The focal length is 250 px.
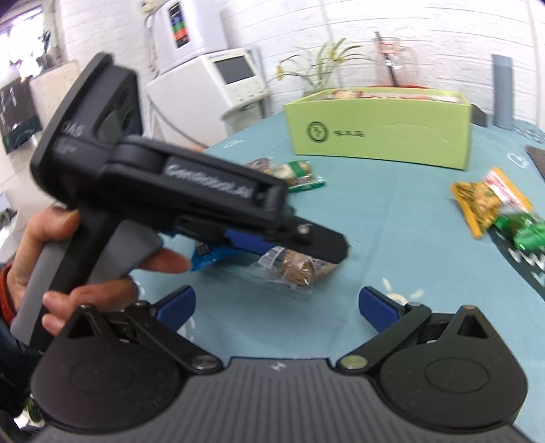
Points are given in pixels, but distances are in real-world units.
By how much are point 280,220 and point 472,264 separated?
168 mm

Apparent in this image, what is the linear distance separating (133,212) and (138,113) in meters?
0.09

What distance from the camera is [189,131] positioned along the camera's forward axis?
888mm

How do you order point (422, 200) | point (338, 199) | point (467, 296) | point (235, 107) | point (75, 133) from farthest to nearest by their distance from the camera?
point (235, 107), point (338, 199), point (422, 200), point (467, 296), point (75, 133)

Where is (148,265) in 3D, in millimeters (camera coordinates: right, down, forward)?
(-81, 24, 140)

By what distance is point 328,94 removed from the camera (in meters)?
0.47

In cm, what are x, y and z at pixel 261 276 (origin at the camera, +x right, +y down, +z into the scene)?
(-1.7, 4.2, 20.9)

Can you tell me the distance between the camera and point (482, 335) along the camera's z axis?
61 mm

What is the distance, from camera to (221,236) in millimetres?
194

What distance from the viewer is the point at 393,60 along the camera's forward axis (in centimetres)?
52.4

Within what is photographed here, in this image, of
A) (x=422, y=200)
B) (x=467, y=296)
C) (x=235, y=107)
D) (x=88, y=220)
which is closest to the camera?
(x=88, y=220)

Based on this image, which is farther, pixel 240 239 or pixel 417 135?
pixel 417 135

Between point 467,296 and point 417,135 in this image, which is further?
point 417,135

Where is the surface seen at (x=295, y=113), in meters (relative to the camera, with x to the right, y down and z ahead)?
(0.022, -0.177, 0.371)

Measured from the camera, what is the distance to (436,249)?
0.606 feet

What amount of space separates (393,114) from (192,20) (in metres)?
0.77

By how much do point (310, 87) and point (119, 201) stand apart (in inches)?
27.61

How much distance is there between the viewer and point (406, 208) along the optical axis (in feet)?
0.78

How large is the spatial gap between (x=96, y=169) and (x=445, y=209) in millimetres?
284

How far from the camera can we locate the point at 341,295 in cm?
17.5

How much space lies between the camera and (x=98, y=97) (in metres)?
0.10

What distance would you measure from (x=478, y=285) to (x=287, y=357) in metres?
0.15

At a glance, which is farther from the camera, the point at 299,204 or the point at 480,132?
the point at 480,132
